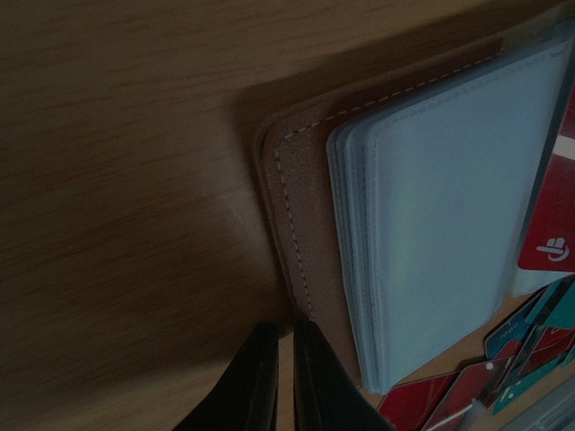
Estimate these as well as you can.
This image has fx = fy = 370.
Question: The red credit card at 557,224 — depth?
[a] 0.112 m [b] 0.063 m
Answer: a

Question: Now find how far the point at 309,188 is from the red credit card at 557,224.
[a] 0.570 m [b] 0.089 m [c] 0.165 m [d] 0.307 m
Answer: b

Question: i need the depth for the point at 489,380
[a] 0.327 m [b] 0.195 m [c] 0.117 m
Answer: b

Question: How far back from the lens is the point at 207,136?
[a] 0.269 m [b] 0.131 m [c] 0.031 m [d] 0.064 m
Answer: d

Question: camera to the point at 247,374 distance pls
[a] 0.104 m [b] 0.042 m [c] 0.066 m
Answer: c

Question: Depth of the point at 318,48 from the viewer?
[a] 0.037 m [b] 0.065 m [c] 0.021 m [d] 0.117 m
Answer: b

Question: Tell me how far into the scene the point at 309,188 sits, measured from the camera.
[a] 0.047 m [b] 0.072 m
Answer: b

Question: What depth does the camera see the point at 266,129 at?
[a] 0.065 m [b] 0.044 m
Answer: a

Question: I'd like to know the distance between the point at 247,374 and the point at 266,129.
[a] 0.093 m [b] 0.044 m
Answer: b

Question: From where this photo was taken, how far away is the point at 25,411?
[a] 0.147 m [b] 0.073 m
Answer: b

